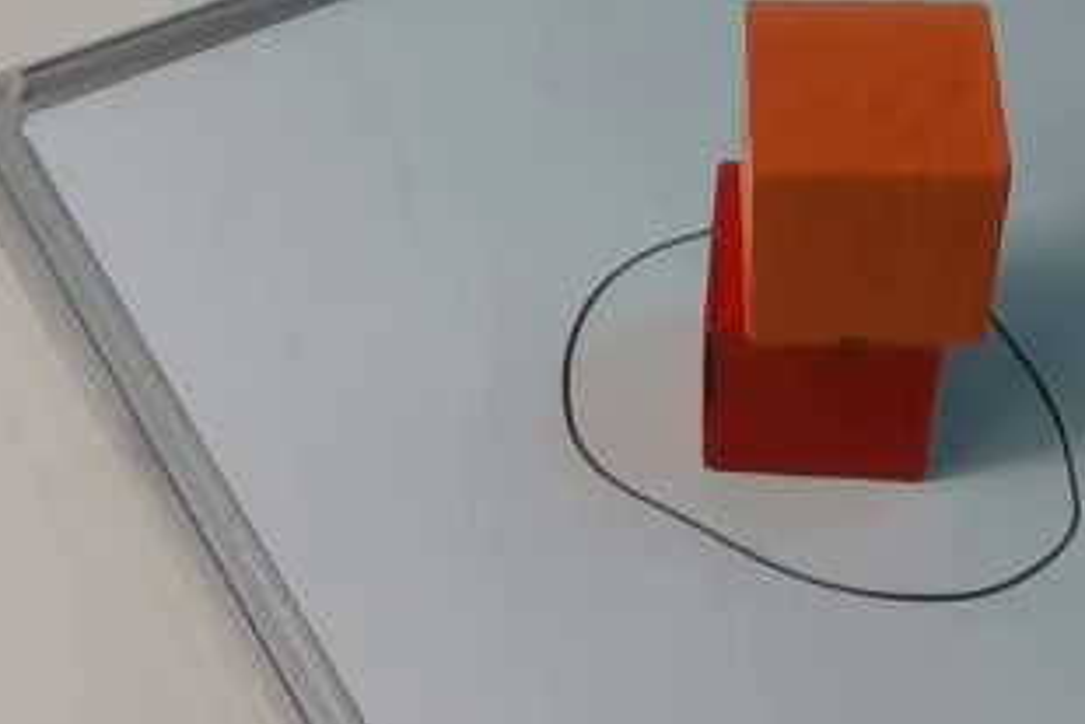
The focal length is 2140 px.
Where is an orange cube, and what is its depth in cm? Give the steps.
Location: (876, 166)
Edges: (872, 340), (880, 4)
Size in the image = √((880 − 872)² + (340 − 4)²) = 336 px
True size ≈ 6.7 cm
Distance from the camera = focal length × true size / size in the image = 2140 × 6.7 / 336 = 42.7 cm
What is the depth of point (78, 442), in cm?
49.3
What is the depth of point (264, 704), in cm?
44.4
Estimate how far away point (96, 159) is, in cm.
55.0
